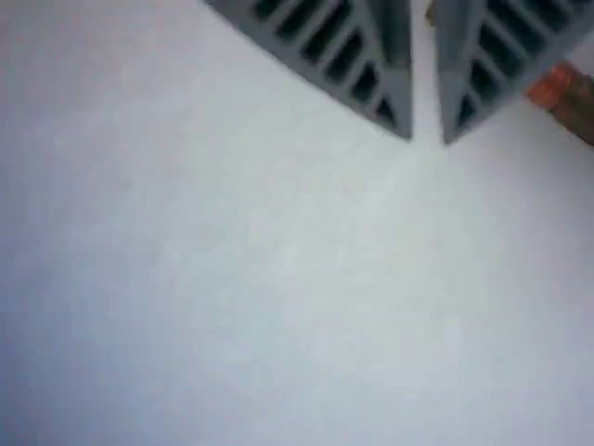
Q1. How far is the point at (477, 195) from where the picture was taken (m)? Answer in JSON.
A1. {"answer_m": 0.179}

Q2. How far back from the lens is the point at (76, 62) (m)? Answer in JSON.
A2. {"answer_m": 0.209}

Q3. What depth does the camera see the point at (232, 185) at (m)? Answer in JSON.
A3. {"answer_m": 0.184}

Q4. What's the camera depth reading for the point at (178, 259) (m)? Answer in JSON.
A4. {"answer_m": 0.173}

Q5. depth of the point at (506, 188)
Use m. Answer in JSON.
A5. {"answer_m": 0.180}

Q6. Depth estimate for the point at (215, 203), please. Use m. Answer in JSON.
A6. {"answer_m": 0.181}

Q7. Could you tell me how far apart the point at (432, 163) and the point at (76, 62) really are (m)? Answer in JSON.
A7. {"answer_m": 0.177}

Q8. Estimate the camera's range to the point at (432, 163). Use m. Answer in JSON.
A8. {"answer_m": 0.184}

